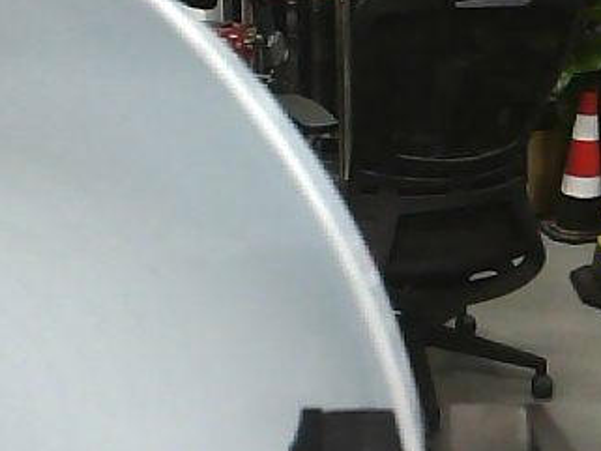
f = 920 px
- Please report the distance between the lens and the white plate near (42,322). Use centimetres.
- The depth is 16.4 cm.
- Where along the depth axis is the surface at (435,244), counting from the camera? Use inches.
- The surface at (435,244) sits about 75.4 in away.
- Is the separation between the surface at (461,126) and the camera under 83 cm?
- no
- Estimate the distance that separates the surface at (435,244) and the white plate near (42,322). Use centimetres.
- Approximately 177.8 cm.
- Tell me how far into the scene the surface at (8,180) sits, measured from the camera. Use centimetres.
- Depth: 16.4 cm.
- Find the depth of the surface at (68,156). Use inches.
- Looks like 6.1 in.
